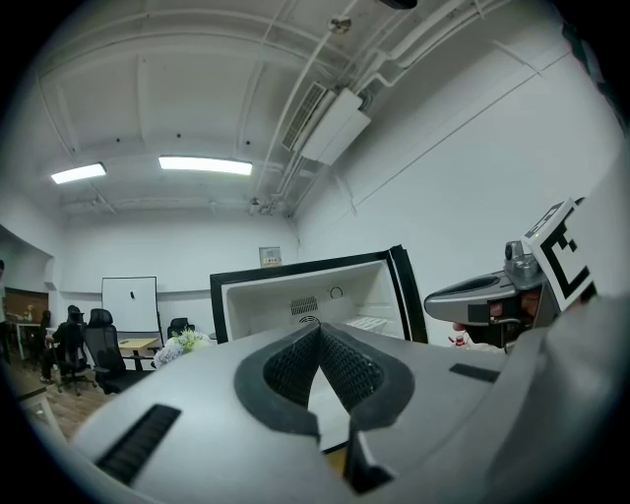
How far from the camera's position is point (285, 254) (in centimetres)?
325.6

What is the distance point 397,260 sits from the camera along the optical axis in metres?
0.339

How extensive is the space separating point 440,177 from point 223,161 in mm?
2387

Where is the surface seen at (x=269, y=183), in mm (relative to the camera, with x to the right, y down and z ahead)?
(-919, -1284, 2657)

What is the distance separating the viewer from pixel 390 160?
4.945 ft

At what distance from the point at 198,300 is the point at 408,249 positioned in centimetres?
332.1

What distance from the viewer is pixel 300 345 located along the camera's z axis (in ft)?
0.273

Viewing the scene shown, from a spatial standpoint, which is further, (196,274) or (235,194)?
(235,194)

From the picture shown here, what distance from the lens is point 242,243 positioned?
2858mm

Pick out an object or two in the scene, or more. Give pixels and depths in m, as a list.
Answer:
- ceiling strip lights (205, 164): 1.440 m

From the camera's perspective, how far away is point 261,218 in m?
3.225

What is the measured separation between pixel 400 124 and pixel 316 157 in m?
1.164

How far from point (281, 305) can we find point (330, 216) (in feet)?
7.050

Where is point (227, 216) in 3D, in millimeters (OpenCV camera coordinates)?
(-1888, -722, 2843)

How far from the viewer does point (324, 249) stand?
259.7 centimetres

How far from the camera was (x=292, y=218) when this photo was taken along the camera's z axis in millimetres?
3572

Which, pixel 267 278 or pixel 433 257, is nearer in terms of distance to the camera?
pixel 267 278
